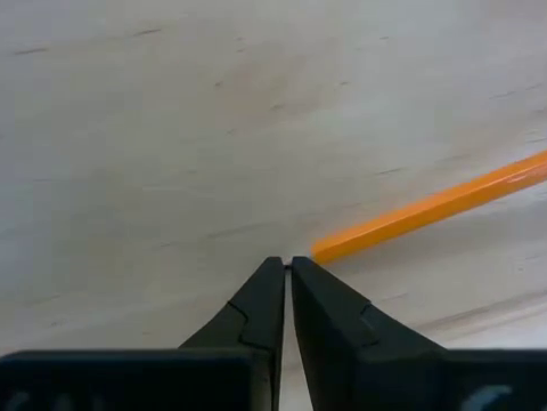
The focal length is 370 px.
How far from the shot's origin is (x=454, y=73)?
4.22 inches

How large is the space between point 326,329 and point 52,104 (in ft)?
0.284

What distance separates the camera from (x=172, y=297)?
0.107m

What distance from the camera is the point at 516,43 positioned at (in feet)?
0.355

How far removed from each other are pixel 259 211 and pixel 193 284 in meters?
0.029

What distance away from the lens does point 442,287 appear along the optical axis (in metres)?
0.120

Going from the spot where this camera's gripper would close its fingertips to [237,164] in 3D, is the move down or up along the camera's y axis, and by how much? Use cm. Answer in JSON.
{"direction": "up", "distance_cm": 3.2}

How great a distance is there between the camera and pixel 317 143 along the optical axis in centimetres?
10.5

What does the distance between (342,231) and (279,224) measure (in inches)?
0.75

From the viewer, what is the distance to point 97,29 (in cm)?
9.1

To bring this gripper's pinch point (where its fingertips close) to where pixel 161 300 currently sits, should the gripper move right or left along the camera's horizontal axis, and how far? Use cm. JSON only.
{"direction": "left", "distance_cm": 3.8}

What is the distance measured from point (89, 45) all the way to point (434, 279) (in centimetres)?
12.0

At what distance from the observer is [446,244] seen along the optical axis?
0.117 m

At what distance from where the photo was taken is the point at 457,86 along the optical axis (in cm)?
10.8

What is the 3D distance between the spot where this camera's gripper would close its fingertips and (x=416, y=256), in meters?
0.041

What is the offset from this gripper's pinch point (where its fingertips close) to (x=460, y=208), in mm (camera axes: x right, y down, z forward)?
(53, -20, 6)

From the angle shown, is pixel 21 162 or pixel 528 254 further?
pixel 528 254

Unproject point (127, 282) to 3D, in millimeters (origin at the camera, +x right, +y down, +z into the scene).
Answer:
(-43, 22, 104)

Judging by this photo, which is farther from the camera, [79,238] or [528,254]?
[528,254]

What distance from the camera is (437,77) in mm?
107

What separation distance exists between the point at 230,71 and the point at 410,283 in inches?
3.29

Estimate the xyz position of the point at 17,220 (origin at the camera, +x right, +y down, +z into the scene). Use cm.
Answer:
(-7.0, 0.4, 9.7)

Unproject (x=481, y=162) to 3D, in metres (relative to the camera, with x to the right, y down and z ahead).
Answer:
(0.062, -0.013, 0.114)

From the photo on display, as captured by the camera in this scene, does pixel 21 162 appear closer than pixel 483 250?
Yes

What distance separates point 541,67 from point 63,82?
5.25 inches
